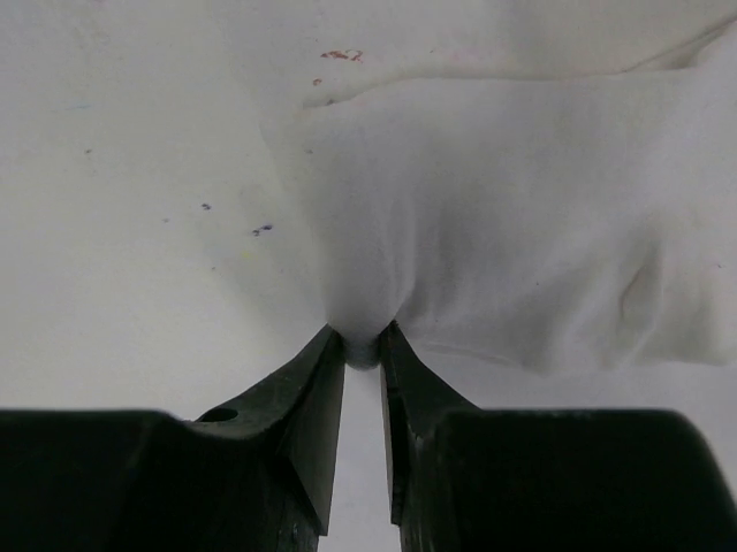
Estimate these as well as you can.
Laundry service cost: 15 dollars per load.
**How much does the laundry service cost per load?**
It costs 15 dollars per load.

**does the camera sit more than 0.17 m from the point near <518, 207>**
No.

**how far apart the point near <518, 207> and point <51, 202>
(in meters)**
roughly 0.128 m

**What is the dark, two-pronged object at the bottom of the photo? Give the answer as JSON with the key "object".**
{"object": "gripper"}

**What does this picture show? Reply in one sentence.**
A dark two-fingered gripper is pinching a piece of white fabric over a pale surface with a few small coloured marks.

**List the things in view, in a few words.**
Gripper fingers, white cloth, marked pale surface

